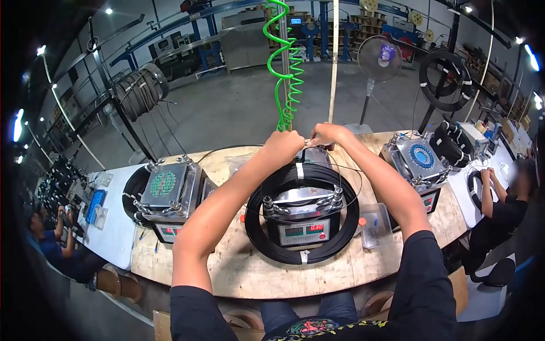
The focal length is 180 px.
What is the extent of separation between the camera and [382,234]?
56.9 centimetres

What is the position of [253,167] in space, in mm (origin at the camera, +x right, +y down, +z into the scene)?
(-58, 17, 330)

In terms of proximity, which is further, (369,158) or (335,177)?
(335,177)

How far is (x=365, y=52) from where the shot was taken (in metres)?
1.134

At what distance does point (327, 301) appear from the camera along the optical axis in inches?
20.66

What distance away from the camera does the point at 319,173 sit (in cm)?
41.4

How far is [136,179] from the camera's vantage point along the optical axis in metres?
0.684

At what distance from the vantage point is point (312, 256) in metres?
0.465

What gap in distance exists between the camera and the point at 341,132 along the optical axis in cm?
41.7

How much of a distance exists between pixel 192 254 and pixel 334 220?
0.394 m

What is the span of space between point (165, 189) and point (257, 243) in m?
0.340

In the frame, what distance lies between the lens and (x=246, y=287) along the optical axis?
49.9cm

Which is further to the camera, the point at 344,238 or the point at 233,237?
the point at 233,237

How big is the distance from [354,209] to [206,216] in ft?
1.168

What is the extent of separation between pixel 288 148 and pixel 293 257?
32.9cm

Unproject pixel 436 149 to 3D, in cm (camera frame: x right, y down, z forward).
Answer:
(93.8, -5.6, 76.3)

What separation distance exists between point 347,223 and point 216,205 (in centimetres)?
36.6

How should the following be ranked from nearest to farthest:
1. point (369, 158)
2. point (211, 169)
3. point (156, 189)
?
point (369, 158) → point (156, 189) → point (211, 169)

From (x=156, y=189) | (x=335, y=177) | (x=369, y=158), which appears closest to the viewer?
(x=369, y=158)

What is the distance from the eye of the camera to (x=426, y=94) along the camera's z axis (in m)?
0.705

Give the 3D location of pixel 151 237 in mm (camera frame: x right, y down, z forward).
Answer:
(-658, 391, 616)

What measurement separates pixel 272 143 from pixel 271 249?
30.6cm

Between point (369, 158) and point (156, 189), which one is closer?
point (369, 158)
